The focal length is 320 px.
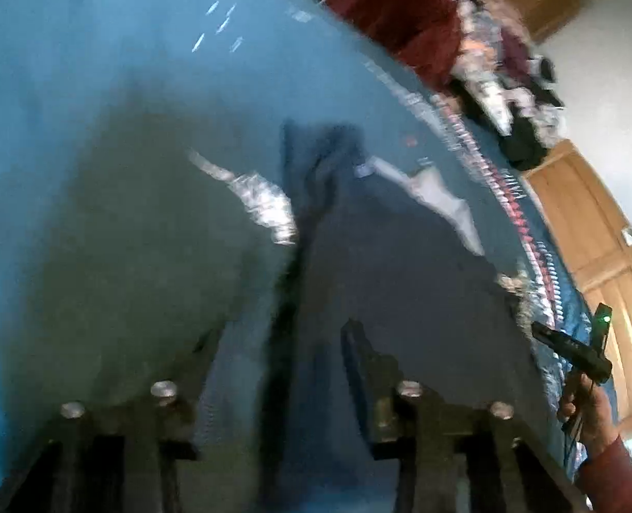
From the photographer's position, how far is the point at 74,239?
88 millimetres

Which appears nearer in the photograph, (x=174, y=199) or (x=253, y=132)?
(x=174, y=199)

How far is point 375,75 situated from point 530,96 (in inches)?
52.97

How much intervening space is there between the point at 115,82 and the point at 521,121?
1.69 meters

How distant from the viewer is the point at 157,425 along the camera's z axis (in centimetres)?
6.4

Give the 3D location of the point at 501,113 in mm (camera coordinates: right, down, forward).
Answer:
(915, -681, 1232)

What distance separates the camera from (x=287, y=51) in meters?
0.30

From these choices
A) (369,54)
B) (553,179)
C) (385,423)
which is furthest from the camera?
(553,179)

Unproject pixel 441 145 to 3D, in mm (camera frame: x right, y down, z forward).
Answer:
(276, -237, 620)

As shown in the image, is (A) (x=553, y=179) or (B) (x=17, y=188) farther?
(A) (x=553, y=179)

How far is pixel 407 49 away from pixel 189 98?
1.30m

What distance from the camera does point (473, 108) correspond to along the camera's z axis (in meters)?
1.27

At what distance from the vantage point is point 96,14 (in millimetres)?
126

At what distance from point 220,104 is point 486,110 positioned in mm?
1482

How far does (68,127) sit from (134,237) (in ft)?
0.21

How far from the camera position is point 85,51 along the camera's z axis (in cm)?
11.4

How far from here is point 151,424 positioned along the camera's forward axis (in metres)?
0.06

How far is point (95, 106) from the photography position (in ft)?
0.37

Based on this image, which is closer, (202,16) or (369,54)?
(202,16)

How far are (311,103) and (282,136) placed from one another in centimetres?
8.5

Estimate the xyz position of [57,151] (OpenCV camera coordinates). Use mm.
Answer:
(-105, -44, 92)

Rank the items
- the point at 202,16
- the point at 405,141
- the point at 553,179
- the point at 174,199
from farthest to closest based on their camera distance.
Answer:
1. the point at 553,179
2. the point at 405,141
3. the point at 202,16
4. the point at 174,199

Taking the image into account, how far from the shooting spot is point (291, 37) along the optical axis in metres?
0.33
